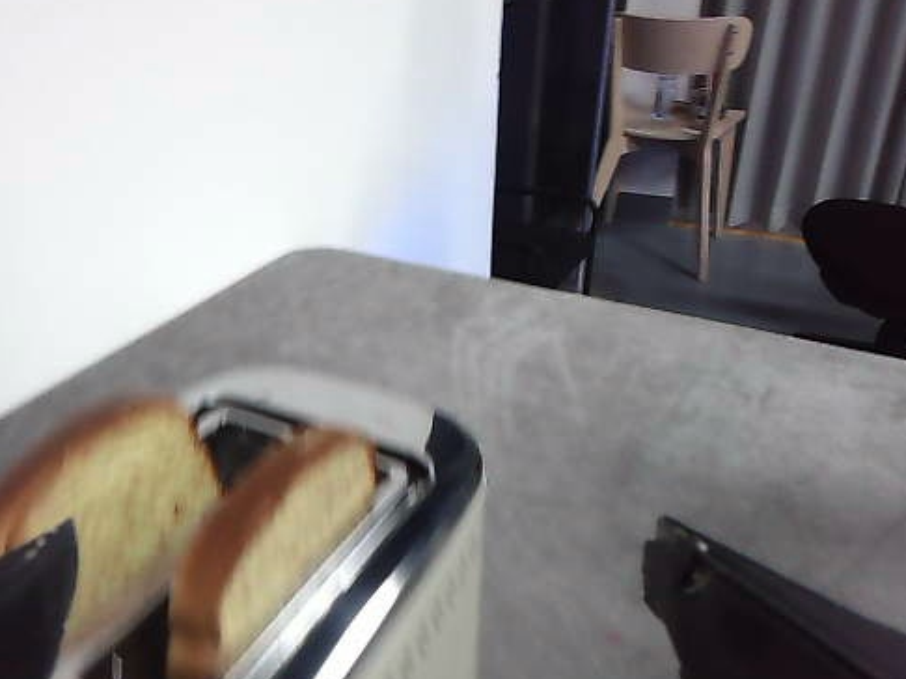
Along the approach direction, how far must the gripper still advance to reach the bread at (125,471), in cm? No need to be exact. About 17 centimetres.
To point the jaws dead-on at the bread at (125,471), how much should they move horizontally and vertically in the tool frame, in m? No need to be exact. You'd move 0.09 metres to the left and 0.07 metres down.
